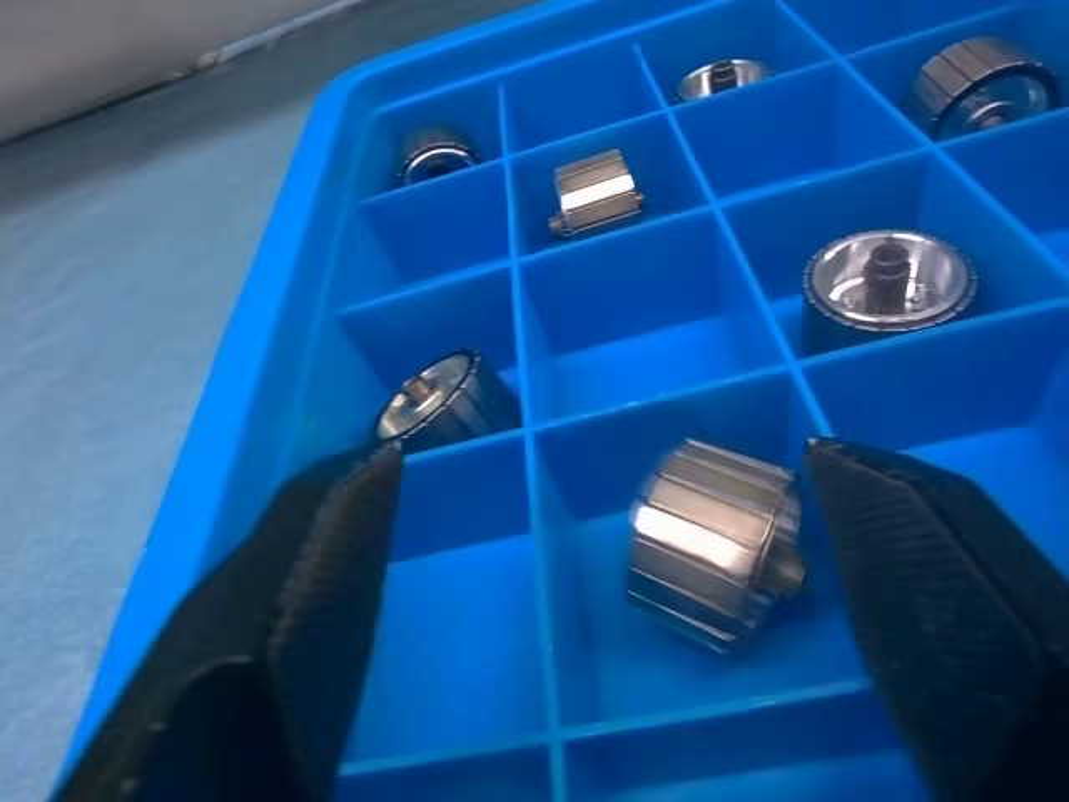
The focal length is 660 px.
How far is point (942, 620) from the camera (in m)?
0.068
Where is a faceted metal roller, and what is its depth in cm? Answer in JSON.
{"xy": [714, 518], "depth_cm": 11.3}
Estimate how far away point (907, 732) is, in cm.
7.3
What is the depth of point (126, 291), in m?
0.328
